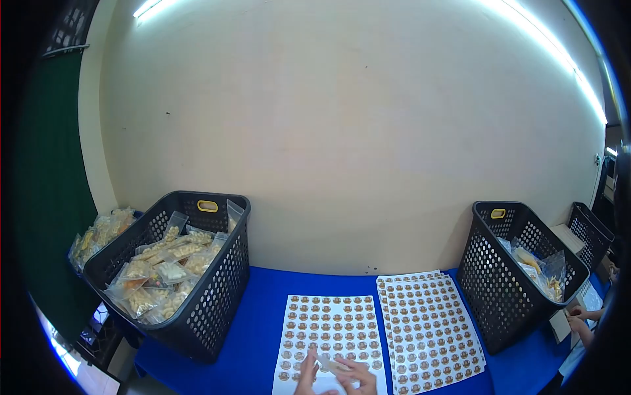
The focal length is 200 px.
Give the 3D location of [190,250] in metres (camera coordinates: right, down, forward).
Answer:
(-0.433, 0.196, 0.547)

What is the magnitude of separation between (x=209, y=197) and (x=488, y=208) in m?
1.098

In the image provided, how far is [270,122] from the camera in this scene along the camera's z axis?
586 mm

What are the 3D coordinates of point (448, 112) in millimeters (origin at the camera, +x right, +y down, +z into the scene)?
(488, -300, 617)

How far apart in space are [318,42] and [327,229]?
24.26 inches

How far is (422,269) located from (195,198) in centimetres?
99.0

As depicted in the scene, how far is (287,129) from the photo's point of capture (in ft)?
1.967

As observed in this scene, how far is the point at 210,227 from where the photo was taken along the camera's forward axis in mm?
703

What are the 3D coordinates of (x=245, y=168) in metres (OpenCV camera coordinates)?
(-0.255, -0.077, 0.652)

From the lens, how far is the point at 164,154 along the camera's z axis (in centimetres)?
63.4

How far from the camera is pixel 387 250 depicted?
741 mm

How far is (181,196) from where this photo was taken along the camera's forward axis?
26.20 inches

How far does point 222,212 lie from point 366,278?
2.036 ft

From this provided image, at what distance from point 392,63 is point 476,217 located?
22.94 inches

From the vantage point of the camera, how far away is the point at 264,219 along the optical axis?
715 millimetres

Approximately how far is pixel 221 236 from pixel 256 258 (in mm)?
233

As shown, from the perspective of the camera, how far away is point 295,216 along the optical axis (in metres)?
0.709

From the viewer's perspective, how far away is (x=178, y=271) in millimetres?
425
